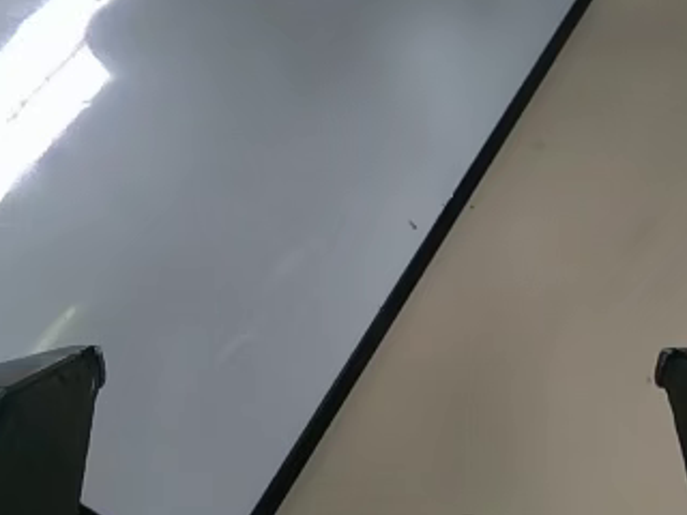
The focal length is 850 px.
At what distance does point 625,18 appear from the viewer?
244 millimetres

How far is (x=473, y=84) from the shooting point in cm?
21.4

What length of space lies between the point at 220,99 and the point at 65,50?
0.105 ft

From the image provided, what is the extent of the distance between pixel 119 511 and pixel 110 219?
53 millimetres

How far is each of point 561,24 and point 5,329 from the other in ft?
0.553

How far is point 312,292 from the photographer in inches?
6.91

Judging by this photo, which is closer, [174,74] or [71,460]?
[71,460]

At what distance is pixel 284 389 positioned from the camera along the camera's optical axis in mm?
166

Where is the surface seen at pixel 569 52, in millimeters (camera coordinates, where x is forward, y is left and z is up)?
(238, -62, 56)

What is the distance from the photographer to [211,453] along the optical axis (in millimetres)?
153

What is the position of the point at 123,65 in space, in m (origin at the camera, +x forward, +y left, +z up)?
(0.167, 0.043, 0.038)

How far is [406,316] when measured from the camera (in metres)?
0.197

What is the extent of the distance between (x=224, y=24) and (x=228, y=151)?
0.093 ft

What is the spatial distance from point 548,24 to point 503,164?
0.144 ft

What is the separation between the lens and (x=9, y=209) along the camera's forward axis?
5.82 inches

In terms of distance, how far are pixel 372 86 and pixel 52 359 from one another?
12.1 cm

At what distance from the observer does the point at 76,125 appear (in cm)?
15.9

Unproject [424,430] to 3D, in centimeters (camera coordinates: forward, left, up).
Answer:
(17.9, -1.7, -3.7)

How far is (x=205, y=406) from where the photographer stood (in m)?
0.156
